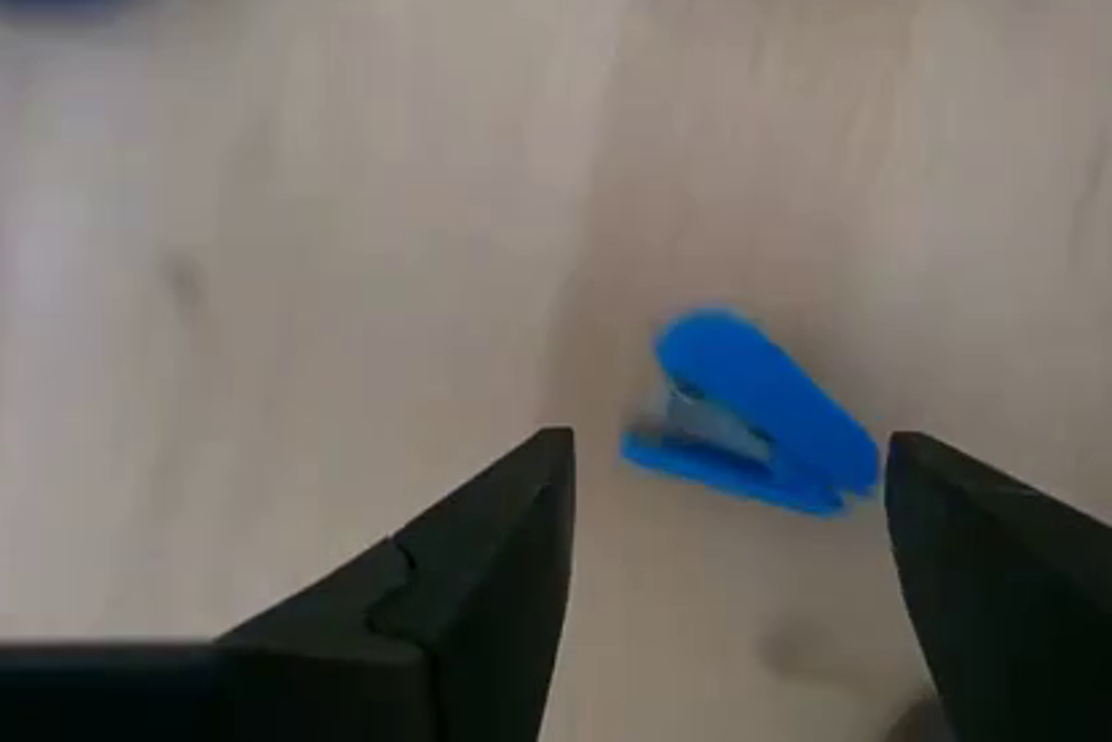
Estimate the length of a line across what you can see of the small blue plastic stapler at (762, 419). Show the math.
Actual size ≈ 2.5 cm
Edges: (739, 495), (784, 349)
Size in pixels = √((784 − 739)² + (495 − 349)²) = 153 px
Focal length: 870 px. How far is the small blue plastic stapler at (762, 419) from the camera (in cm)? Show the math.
Distance = focal length × actual size ÷ size in pixels = 870 × 2.5 ÷ 153 = 14.2 cm
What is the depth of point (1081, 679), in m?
0.067
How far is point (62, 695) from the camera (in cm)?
3.3
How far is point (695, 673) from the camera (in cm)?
15.2
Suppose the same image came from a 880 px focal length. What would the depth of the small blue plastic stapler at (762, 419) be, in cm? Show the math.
Distance = focal length × actual size ÷ size in pixels = 880 × 2.5 ÷ 153 = 14.4 cm
